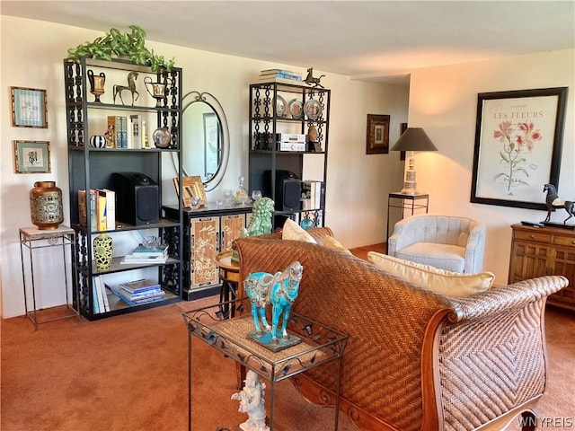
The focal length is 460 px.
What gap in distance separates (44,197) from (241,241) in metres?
1.72

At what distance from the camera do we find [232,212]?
418cm

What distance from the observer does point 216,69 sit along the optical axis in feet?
14.5

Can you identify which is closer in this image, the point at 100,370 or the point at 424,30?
the point at 100,370

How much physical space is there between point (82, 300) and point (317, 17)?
2769 millimetres

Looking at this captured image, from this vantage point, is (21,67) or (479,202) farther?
(479,202)

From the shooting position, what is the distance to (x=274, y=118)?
4.37 metres

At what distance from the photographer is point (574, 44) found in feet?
12.5

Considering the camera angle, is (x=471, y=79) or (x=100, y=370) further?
(x=471, y=79)

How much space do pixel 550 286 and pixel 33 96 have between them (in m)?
3.55

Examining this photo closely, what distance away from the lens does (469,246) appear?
12.5ft

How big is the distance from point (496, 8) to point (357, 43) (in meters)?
1.26

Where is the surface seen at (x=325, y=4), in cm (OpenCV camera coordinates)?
(24, -130, 284)

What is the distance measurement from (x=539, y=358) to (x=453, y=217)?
255 cm

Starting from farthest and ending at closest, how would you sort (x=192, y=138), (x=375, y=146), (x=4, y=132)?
(x=375, y=146), (x=192, y=138), (x=4, y=132)

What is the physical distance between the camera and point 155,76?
3.99 m

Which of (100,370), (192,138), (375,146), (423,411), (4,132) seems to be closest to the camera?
(423,411)

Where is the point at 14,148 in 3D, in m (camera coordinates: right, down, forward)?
(-2.01, -0.49, 3.38)

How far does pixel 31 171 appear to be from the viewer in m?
3.47

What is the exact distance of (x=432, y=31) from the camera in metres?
3.46

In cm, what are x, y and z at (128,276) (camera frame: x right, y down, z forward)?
(-141, 54, 407)

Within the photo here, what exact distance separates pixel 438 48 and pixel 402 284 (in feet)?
10.1

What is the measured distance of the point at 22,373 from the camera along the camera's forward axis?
270cm
